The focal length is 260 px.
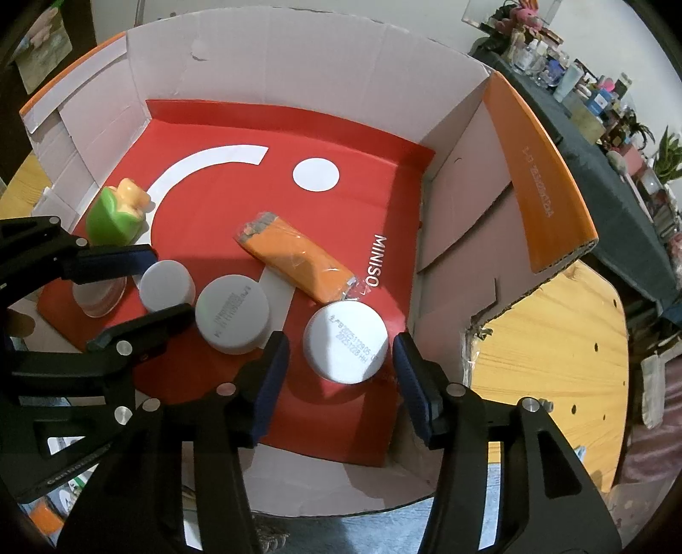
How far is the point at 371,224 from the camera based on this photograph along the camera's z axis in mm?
165

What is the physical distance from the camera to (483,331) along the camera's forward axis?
0.303 ft

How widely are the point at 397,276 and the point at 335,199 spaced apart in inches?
2.55

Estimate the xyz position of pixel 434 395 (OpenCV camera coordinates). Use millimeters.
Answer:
(29, 39, 72)

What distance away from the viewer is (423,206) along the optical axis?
0.180 meters

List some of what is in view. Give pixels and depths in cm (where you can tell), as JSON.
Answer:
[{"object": "stamped white jar", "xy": [345, 341], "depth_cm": 11.1}, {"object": "clear lid", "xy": [96, 298]}, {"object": "soft orange packet", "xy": [299, 260], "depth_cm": 13.5}, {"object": "cardboard box", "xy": [299, 64], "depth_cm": 13.1}]

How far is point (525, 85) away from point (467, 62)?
558 millimetres

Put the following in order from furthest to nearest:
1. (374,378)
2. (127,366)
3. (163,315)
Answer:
(374,378), (163,315), (127,366)

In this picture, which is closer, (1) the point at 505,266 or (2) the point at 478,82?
(1) the point at 505,266

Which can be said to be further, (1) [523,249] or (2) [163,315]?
(2) [163,315]

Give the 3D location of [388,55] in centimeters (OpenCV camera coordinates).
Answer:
(2.9, -12.8, 11.5)

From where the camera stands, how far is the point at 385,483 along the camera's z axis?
8.4 cm

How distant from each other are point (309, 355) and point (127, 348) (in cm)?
7.7

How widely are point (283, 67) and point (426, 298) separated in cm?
17.5

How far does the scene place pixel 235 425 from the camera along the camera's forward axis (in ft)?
0.208

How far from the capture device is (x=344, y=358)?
109mm

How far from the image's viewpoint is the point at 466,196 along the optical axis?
0.125 meters

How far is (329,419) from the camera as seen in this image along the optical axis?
0.366ft
